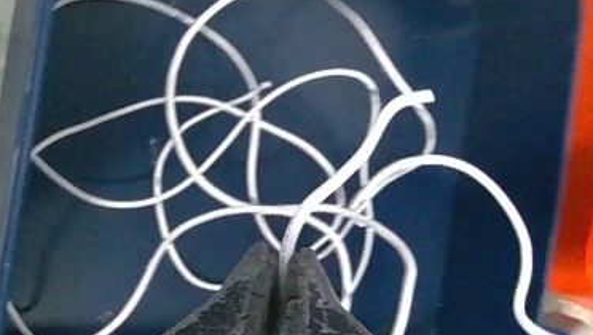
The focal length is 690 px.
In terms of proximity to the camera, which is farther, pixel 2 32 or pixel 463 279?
pixel 463 279

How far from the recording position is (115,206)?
0.227 metres

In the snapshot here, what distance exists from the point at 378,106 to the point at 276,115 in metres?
0.044

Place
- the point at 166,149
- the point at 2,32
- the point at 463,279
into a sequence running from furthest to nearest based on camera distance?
1. the point at 463,279
2. the point at 166,149
3. the point at 2,32

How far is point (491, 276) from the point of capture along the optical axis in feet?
0.881

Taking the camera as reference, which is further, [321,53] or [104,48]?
[321,53]

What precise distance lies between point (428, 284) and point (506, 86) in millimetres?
88

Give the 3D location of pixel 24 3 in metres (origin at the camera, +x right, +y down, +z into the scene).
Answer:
(-0.073, -0.044, 0.188)

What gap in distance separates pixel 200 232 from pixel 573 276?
0.504 feet

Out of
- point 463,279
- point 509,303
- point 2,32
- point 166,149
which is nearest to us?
point 2,32

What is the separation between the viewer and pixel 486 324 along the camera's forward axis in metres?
0.267

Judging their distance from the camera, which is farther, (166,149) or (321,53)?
(321,53)

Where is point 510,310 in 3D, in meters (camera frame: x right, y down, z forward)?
(0.081, 0.054, 0.257)

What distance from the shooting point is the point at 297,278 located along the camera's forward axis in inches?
4.73

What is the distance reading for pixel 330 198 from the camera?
10.47 inches

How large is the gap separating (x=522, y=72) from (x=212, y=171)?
0.407 feet

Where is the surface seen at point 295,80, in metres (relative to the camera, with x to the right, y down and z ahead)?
(0.000, -0.032, 0.257)

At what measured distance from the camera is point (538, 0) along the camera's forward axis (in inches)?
10.09

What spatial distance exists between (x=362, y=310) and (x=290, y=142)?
0.246ft

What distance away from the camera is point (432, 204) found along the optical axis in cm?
29.0

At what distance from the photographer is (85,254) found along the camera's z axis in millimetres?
224

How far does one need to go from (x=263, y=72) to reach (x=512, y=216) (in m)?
0.109

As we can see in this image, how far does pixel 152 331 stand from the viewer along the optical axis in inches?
9.29
